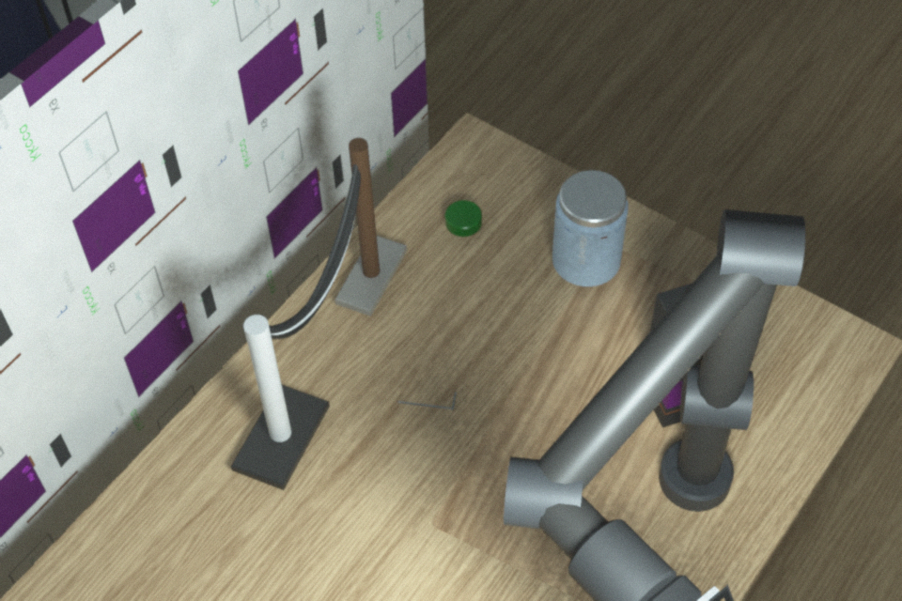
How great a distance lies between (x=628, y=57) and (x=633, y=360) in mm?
1787

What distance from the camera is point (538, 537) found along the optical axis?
64.81 inches

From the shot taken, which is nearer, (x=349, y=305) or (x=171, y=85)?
(x=171, y=85)

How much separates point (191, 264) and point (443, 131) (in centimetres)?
119.0

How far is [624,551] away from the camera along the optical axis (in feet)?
4.162

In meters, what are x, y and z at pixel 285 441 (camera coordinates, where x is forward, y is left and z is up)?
(1.708, 0.199, -0.170)

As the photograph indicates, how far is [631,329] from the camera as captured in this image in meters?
1.811

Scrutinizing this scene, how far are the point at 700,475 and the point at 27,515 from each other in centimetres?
80.8

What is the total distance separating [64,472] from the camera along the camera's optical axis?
5.747ft

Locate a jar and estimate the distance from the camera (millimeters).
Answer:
(589,228), 1751 millimeters

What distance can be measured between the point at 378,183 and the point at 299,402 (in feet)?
1.530

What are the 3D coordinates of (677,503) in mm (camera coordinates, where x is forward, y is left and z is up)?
(1657, -264, -237)

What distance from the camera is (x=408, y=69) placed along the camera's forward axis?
1.993m

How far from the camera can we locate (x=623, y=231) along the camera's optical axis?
1788 millimetres

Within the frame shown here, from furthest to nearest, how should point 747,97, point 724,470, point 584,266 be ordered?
point 747,97 > point 584,266 > point 724,470

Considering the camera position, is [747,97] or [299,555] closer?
[299,555]

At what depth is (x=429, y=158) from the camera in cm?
198.2

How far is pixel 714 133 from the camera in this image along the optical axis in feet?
9.379
